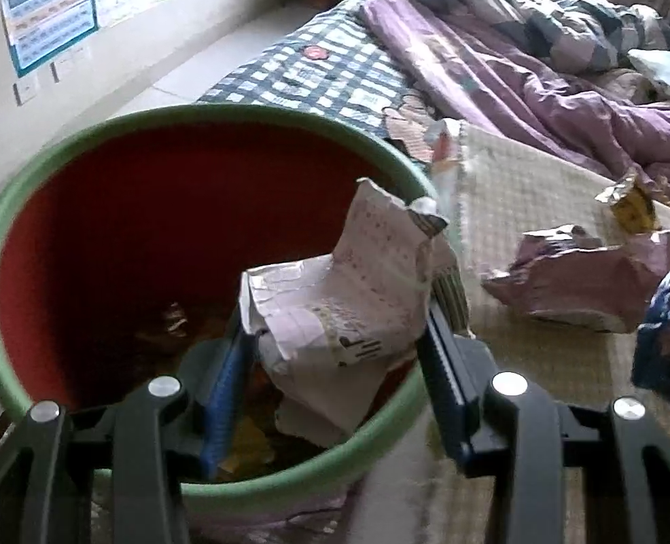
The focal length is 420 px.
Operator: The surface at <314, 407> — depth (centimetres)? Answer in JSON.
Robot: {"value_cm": 9}
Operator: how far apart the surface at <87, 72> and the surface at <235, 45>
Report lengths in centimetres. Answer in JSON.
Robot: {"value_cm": 91}
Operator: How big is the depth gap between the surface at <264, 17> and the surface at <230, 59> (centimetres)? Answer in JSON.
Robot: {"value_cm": 32}
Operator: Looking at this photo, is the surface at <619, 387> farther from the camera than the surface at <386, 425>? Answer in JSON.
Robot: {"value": true}
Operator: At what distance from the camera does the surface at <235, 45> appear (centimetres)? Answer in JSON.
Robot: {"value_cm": 191}
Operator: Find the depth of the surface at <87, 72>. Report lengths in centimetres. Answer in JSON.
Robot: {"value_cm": 123}
